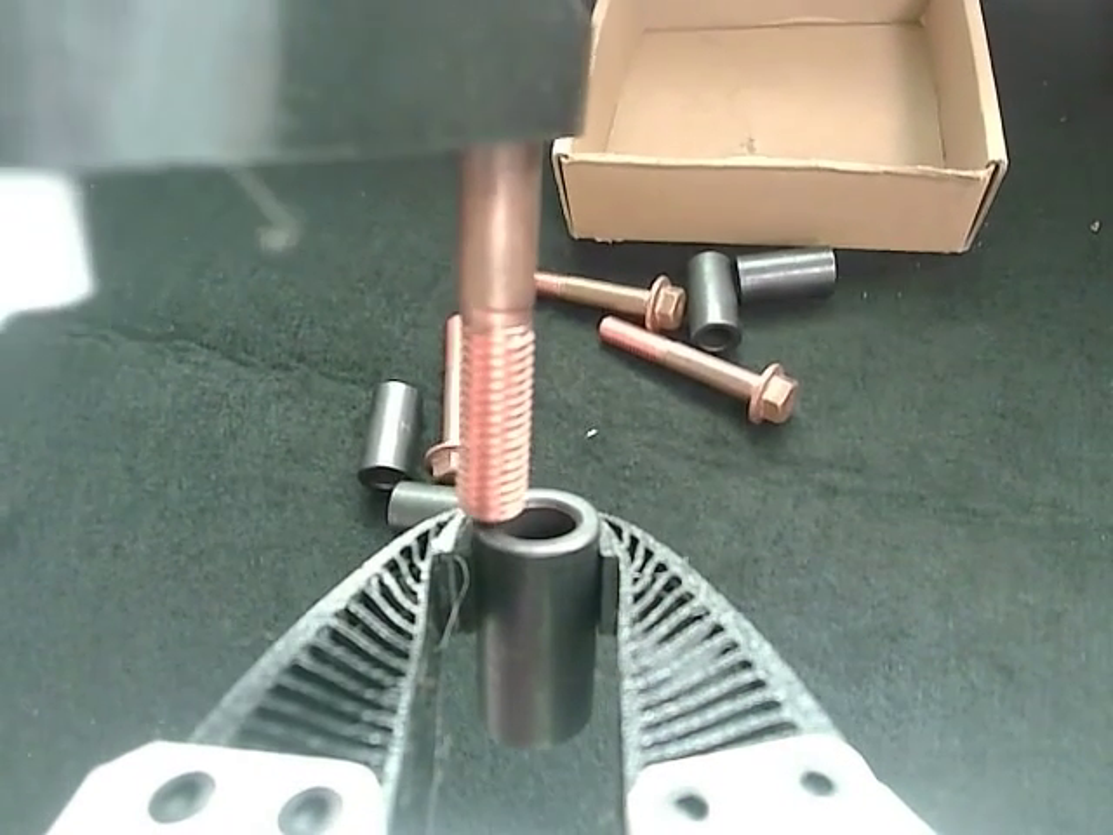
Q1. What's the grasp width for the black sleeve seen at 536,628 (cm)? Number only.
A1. 2.0

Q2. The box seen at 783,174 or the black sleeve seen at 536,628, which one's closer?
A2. black sleeve

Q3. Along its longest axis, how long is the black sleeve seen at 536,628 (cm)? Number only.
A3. 4.3

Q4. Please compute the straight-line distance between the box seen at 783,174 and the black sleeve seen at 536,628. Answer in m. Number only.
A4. 0.211

